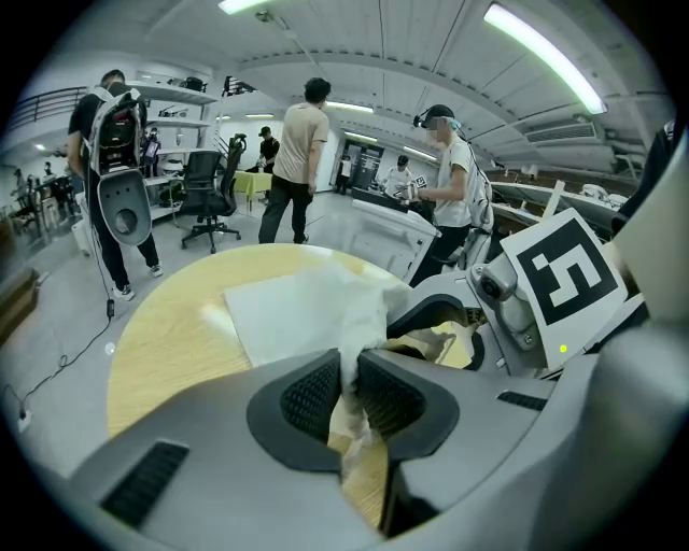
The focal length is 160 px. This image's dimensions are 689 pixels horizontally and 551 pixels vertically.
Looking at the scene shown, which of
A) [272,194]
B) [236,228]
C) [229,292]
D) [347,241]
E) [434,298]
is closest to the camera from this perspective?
[434,298]

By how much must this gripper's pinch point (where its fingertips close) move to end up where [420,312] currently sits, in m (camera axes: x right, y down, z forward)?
(0.069, -0.011, 0.048)

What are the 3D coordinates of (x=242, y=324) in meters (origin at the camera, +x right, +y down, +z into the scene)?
(-0.154, 0.079, 0.216)

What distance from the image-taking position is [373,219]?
3.361ft

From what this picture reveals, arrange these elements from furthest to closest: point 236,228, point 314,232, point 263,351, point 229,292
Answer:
point 314,232
point 236,228
point 229,292
point 263,351

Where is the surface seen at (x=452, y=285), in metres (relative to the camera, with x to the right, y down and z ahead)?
(0.106, 0.014, 0.144)

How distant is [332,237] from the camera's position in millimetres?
2565

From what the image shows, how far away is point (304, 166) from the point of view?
136.5cm

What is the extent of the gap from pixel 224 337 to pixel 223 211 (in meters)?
1.802

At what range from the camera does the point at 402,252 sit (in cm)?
114.1

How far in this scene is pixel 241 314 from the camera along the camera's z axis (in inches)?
8.98

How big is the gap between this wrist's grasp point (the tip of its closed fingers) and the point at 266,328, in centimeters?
16.7

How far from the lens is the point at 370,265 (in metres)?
0.482

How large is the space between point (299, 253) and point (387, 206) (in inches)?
40.41

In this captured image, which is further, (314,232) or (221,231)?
(314,232)

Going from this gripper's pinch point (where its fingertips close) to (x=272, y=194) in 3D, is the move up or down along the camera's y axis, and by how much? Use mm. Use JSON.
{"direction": "up", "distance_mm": 840}

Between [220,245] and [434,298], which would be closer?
[434,298]

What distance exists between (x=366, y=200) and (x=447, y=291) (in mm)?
1162

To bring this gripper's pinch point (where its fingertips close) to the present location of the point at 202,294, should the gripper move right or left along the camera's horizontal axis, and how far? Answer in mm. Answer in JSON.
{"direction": "left", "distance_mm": 262}

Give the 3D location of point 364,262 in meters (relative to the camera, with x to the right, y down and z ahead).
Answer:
(0.057, -0.030, 0.487)

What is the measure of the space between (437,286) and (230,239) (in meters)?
2.273

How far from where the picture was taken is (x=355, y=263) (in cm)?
46.7

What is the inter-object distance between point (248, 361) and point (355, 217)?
39.54 inches

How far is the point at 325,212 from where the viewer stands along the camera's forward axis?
3.677m

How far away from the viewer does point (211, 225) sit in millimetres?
1525

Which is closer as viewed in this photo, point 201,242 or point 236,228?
point 201,242
